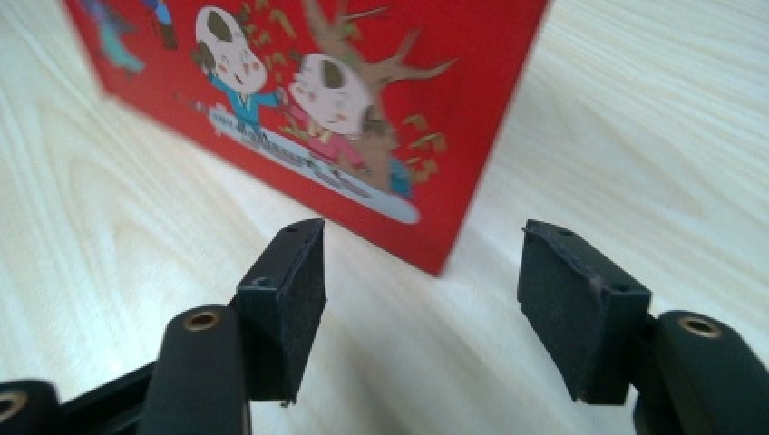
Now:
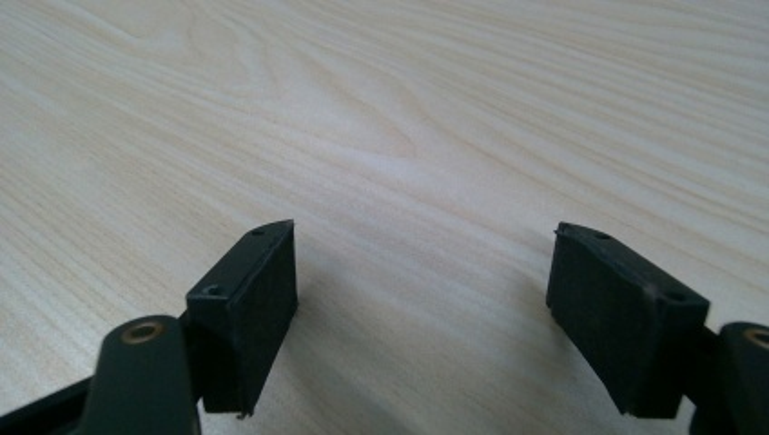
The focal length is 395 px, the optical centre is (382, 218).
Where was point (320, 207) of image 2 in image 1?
[621, 237]
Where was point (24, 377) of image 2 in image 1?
[417, 313]
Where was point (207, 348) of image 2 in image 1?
on the gripper
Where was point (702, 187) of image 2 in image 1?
out of view
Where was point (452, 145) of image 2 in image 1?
[727, 210]
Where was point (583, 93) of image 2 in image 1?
out of view
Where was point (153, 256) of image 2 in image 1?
[493, 244]
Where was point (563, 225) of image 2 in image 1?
on the gripper
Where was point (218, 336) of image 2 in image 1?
on the gripper
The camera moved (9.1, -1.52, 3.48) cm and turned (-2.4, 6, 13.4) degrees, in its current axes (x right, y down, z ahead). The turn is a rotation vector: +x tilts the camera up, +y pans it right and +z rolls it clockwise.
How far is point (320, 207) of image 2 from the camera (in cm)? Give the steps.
In image 1: (621, 237)
Lens distortion: small
Without the rotation = (621, 237) rotated by (2.4, -6, -13.4) degrees = (565, 172)
Shift in x = 565 - 320 = 245 px
Pixels from centre = 565 - 382 = 183 px
Depth = (focal length · move right - pixels from centre · move ahead) / shift = (395 · 9.1 - 183 · 3.48) / 245 = (3594.5 - 636.84) / 245 = 2957.66 / 245 = 12.1 cm
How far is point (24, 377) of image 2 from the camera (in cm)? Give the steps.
In image 1: (417, 313)
Lens distortion: small
Without the rotation = (417, 313) rotated by (2.4, -6, -13.4) degrees = (395, 290)
Shift in x = 395 - 24 = 371 px
Pixels from centre = 395 - 382 = 13 px
Depth = (focal length · move right - pixels from centre · move ahead) / shift = (395 · 9.1 - 13 · 3.48) / 371 = (3594.5 - 45.24) / 371 = 3549.26 / 371 = 9.6 cm
